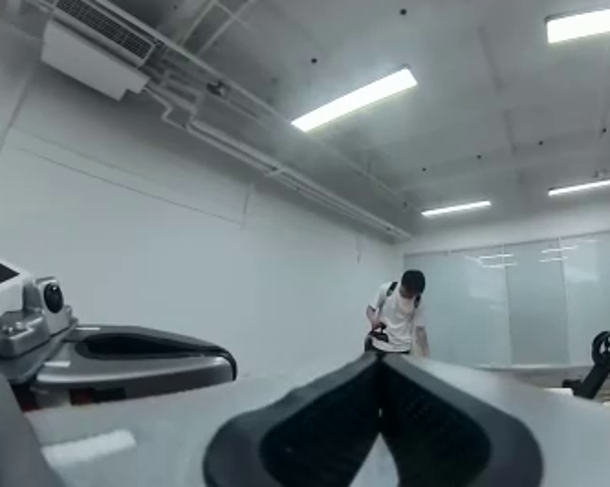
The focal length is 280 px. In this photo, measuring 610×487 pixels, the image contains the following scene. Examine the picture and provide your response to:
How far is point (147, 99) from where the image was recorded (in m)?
2.462

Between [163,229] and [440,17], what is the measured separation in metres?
3.007

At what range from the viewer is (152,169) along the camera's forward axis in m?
2.524

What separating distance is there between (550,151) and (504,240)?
158.4 cm

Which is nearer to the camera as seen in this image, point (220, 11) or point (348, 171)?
point (220, 11)

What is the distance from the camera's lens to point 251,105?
2.761m

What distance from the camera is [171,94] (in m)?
2.166

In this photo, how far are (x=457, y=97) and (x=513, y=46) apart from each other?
2.685 feet

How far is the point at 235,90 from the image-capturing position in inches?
101.37

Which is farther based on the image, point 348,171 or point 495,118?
point 348,171

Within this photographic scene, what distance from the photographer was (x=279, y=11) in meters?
1.862

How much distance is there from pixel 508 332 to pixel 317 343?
111.30 inches

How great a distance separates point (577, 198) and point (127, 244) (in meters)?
5.611

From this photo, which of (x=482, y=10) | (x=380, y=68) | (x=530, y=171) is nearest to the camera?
(x=482, y=10)

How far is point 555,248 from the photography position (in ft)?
9.869

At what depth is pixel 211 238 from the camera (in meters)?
2.840

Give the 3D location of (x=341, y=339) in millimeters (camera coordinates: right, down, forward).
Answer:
(463, 1320, 3700)

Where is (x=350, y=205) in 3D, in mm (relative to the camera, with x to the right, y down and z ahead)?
(596, -498, 3610)

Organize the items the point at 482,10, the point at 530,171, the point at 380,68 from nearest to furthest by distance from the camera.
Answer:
the point at 482,10, the point at 380,68, the point at 530,171

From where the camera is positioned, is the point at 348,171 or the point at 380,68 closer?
the point at 380,68

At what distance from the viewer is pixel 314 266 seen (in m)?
3.625

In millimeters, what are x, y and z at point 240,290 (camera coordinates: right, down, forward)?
(-674, 486, 2958)

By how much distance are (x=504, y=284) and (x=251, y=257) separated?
3.656 m
